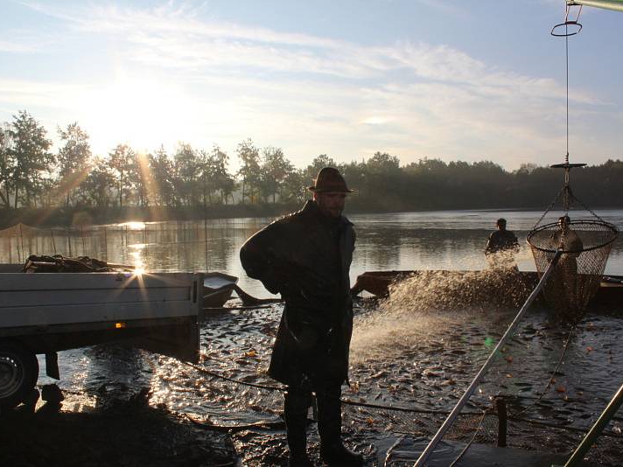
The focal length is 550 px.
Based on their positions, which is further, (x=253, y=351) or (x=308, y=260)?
(x=253, y=351)

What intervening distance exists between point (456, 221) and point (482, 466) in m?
72.4

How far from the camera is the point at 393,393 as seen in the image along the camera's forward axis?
23.2ft

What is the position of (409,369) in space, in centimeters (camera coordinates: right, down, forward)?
(146, 203, 822)

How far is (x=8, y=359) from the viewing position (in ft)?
19.9

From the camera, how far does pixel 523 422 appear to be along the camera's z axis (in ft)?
19.4

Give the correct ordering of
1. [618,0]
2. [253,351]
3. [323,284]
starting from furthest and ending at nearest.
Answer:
[253,351] → [323,284] → [618,0]

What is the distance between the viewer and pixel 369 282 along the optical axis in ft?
52.9

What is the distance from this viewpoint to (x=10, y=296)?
19.7ft

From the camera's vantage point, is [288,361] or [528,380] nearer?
[288,361]

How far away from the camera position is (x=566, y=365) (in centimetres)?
849

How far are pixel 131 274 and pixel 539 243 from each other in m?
6.06

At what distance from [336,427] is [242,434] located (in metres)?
1.18

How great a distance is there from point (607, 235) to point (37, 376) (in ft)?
24.9

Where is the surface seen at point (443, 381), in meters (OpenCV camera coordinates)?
(1.83, 2.06, 7.63)

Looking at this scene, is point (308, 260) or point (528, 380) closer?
point (308, 260)

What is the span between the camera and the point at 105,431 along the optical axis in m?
5.50

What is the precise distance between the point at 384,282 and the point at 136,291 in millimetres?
9895

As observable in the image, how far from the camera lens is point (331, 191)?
182 inches

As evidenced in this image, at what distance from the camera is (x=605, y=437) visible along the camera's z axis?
530cm

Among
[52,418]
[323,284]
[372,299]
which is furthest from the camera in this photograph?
[372,299]

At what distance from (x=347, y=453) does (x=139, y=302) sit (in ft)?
11.4

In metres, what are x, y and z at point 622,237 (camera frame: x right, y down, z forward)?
(22.64, 0.29, 39.97)
